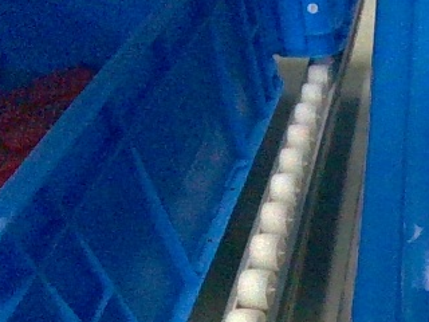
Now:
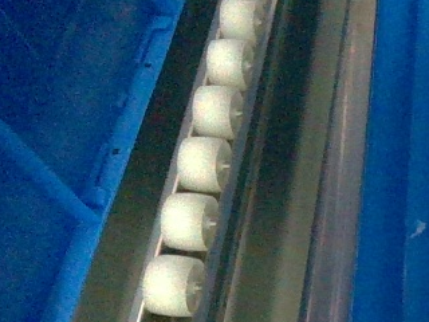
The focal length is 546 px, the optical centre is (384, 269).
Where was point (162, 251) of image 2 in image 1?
[237, 307]
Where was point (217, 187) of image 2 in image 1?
[276, 266]
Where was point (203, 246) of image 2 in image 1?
[265, 305]
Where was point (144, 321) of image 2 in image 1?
out of view
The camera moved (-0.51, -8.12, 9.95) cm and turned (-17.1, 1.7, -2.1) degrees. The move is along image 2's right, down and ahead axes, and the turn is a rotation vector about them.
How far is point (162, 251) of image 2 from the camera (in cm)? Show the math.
In image 1: (237, 307)
Lens distortion: small
With the camera's turn undone = (237, 307) rotated by (17.1, -1.7, 2.1) degrees = (217, 135)
Parallax in y = 135 - 251 = -116 px
Pixels from centre = 135 - 269 = -134 px
Depth = (focal length × move down - pixels from centre × move ahead) / parallax = (546 × (-8.12) - (-134) × 9.95) / (-116) = (-4433.52 - (-1333.3)) / (-116) = -3100.22 / (-116) = 26.7 cm
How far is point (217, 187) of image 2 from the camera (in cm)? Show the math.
In image 1: (276, 266)
Lens distortion: small
With the camera's turn undone = (276, 266) rotated by (17.1, -1.7, 2.1) degrees = (256, 93)
Parallax in y = 93 - 187 = -94 px
Pixels from centre = 93 - 269 = -176 px
Depth = (focal length × move down - pixels from centre × move ahead) / parallax = (546 × (-8.12) - (-176) × 9.95) / (-94) = (-4433.52 - (-1751.2)) / (-94) = -2682.32 / (-94) = 28.5 cm
